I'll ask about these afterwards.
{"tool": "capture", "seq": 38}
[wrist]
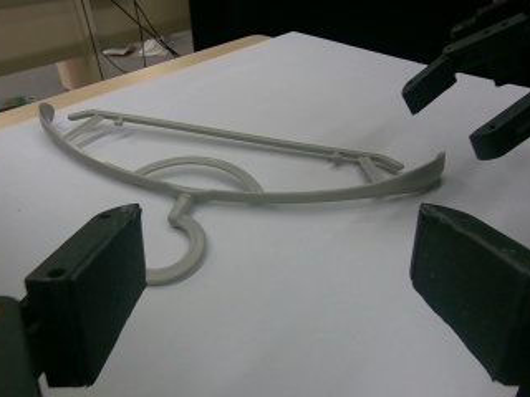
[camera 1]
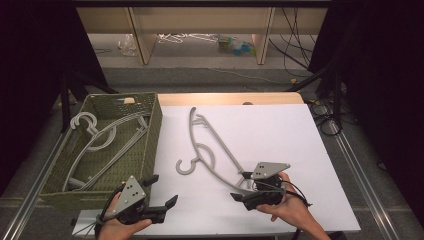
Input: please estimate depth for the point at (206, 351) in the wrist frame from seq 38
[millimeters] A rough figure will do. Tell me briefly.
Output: 201 mm or so.
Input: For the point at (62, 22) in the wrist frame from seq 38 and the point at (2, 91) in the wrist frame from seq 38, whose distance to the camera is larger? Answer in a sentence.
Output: The farther one is the point at (2, 91) in the wrist frame from seq 38.
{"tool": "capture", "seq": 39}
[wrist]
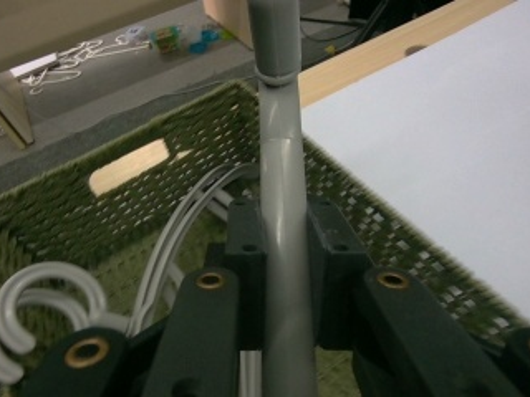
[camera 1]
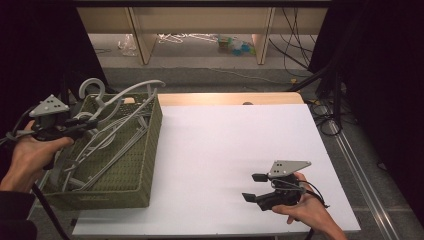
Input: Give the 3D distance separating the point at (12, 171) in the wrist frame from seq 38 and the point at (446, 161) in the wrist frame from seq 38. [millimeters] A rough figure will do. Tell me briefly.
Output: About 417 mm.
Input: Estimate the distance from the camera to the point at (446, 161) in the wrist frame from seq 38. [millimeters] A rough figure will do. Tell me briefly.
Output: 358 mm, roughly.
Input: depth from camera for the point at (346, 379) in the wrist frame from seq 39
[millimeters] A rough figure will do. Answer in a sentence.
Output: It's roughly 283 mm from the lens.
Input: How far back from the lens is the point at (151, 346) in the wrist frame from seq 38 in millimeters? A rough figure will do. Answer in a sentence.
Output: I'd estimate 201 mm.
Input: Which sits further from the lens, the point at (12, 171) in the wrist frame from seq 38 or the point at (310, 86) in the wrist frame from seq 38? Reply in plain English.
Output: Farther: the point at (310, 86) in the wrist frame from seq 38
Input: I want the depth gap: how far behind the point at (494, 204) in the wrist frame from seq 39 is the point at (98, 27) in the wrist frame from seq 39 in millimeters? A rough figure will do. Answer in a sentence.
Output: Depth difference is 1029 mm.
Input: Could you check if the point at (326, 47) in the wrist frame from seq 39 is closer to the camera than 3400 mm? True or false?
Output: True
